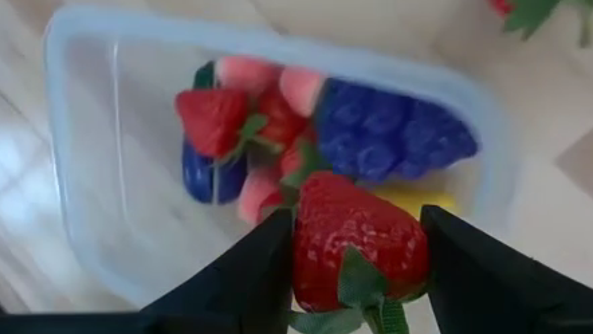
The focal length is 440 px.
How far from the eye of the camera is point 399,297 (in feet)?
0.292

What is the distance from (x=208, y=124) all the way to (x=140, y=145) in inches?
4.71

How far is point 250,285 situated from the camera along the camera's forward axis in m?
0.067

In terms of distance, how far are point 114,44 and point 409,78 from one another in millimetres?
186

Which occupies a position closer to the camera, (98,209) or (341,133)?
(341,133)

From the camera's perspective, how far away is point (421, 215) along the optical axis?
0.103 metres

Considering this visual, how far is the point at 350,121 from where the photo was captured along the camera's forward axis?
6.24 inches

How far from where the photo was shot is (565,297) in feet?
0.199

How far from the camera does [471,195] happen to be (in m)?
0.192

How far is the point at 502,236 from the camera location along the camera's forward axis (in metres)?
0.191

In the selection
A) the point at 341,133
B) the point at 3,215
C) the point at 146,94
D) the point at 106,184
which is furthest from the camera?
the point at 3,215

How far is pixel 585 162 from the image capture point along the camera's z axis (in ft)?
0.542

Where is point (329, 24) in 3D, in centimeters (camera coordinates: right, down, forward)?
(1.5, -6.6, 19.9)

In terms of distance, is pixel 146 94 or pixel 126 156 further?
pixel 126 156

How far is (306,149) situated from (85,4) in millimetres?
187

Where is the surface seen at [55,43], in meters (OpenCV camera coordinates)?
(-0.164, -0.084, 0.298)

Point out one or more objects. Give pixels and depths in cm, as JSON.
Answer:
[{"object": "strawberry", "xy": [344, 240], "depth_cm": 8.8}]

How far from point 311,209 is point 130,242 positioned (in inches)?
10.51
